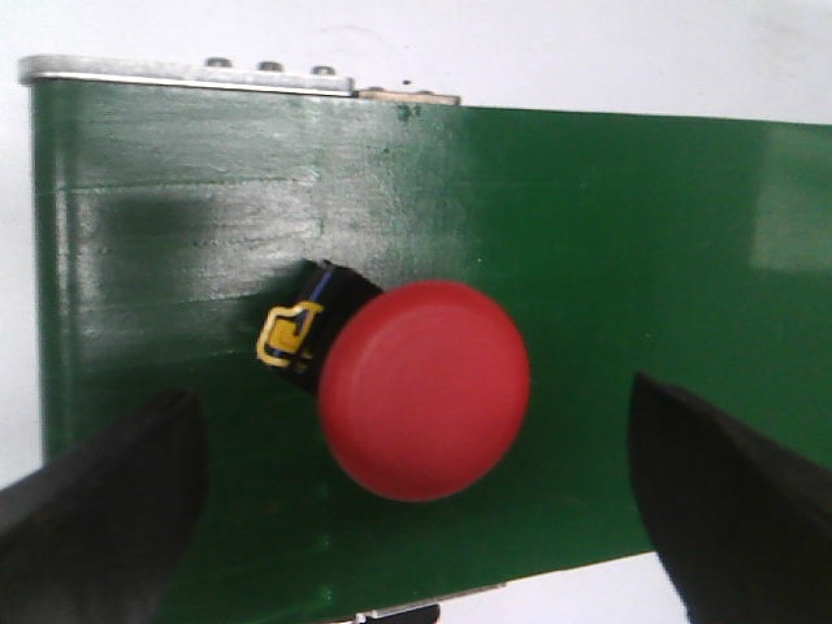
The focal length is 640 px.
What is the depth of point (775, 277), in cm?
23.1
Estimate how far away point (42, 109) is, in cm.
15.5
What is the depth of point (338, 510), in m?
0.183
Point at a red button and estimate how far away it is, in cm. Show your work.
Location: (423, 393)
Endpoints: (345, 469), (504, 310)
Size in pixels = √((504 − 345)² + (469 − 310)²) = 225 px
Actual size ≈ 4.9 cm
Depth = focal length × actual size / size in pixels = 640 × 4.9 / 225 = 13.9 cm
